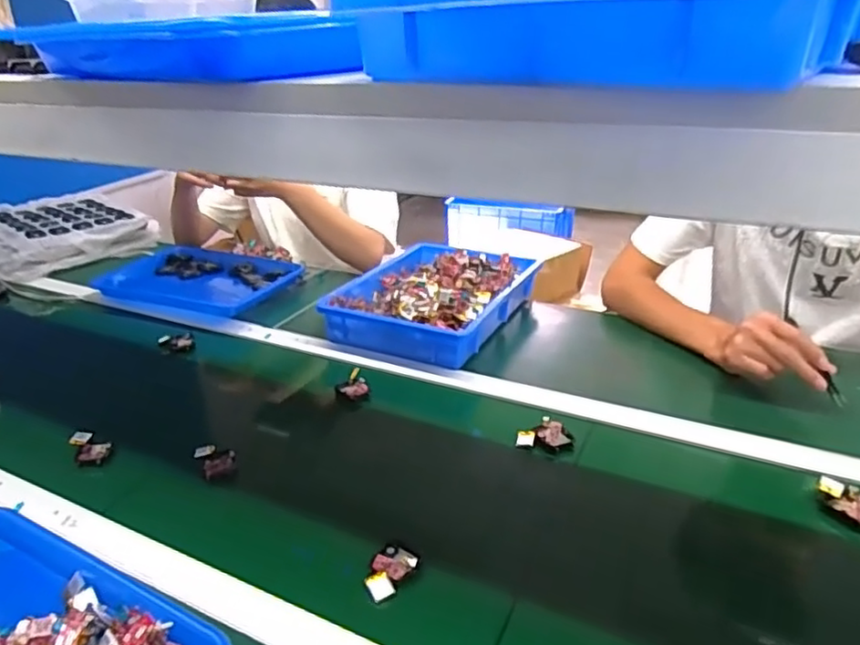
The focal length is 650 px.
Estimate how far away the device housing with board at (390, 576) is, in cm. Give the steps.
Edges: (415, 553), (372, 600)
True size ≈ 5.7 cm
Apparent size = √((415 - 372)² + (600 - 553)²) = 64 px
Distance = focal length · true size / apparent size = 650 · 5.7 / 64 = 57.9 cm
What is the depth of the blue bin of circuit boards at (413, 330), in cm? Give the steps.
Edges: (317, 309), (538, 266)
True size ≈ 36.0 cm
Apparent size = √((538 - 317)² + (309 - 266)²) = 225 px
Distance = focal length · true size / apparent size = 650 · 36.0 / 225 = 104.0 cm
